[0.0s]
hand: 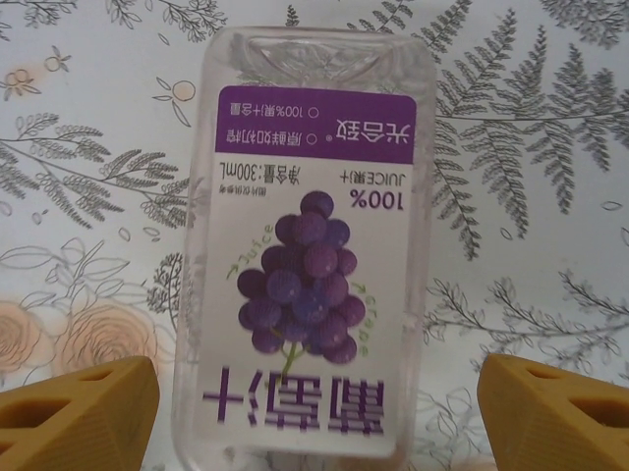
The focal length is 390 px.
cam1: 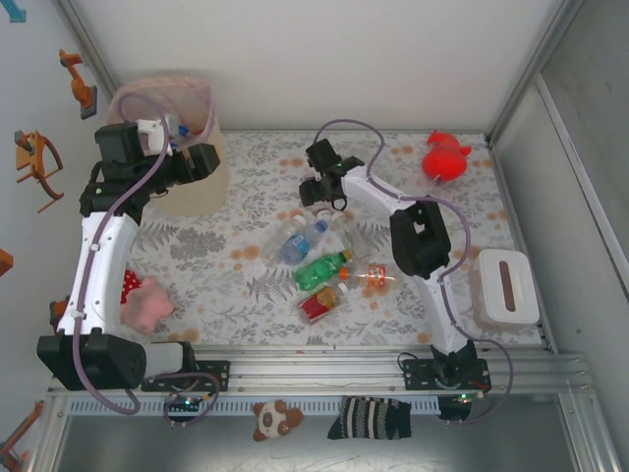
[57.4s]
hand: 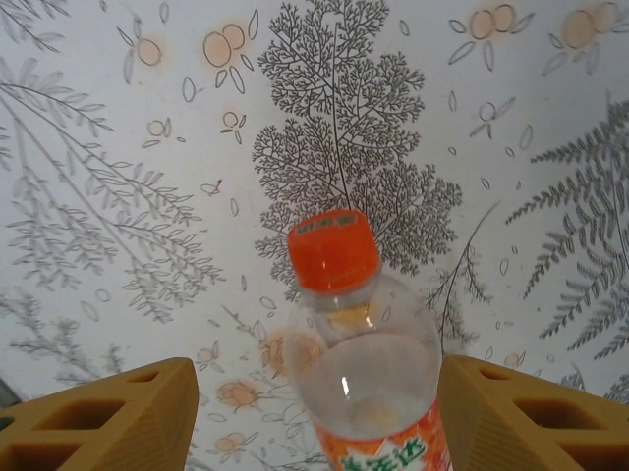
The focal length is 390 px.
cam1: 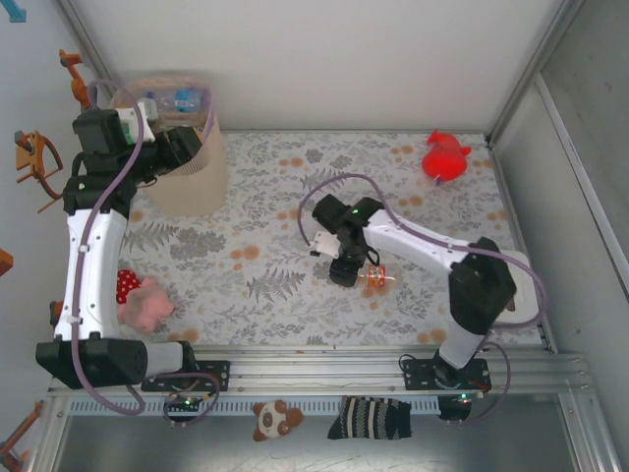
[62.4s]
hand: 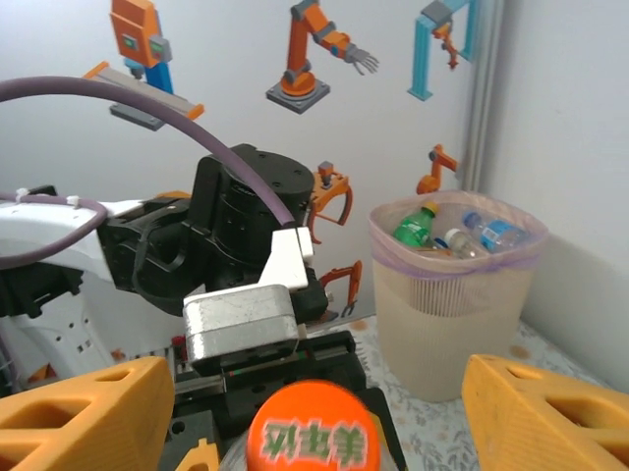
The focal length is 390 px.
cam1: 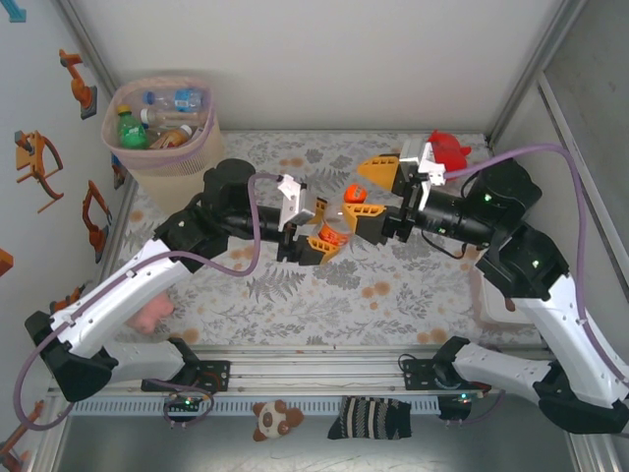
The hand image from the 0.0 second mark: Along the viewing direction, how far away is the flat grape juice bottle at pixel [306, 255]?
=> It's roughly 10.0 centimetres from the lens.
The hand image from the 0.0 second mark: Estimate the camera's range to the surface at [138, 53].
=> About 14.5 centimetres from the camera.
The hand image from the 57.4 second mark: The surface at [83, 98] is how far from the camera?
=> About 14.2 centimetres from the camera.
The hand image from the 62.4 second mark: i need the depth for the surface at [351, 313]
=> Estimated at 99.3 centimetres.
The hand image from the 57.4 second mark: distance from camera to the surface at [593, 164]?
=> Roughly 16.4 centimetres from the viewpoint.
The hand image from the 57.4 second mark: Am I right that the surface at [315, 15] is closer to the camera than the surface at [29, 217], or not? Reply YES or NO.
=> YES.
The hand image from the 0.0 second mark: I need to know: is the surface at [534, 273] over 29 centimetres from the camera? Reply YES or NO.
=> NO.
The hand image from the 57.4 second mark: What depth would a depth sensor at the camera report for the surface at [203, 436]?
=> Roughly 21.3 centimetres from the viewpoint.
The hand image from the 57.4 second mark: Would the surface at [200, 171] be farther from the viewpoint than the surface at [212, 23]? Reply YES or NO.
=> YES.
